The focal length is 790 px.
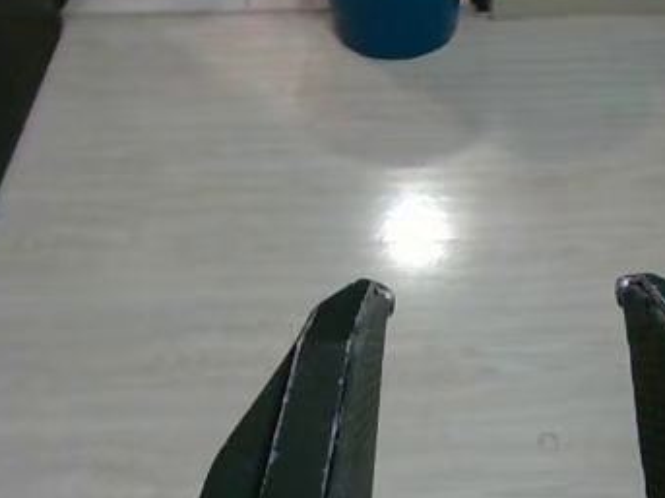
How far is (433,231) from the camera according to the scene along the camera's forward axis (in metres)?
1.08

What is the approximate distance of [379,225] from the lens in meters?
1.10

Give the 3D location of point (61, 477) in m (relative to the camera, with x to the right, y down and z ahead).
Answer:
(-0.286, 0.245, 0.921)

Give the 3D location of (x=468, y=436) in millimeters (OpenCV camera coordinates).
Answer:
(151, 209, 887)

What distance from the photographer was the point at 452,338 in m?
0.97

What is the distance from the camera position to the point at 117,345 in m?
1.02

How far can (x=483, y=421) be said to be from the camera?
0.90 meters

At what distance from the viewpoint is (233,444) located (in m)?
0.08

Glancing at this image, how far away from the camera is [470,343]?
962mm

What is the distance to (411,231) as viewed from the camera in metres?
1.09

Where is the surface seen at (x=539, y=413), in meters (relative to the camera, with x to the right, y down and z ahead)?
(0.234, 0.187, 0.893)

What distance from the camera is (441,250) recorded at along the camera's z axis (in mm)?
1058
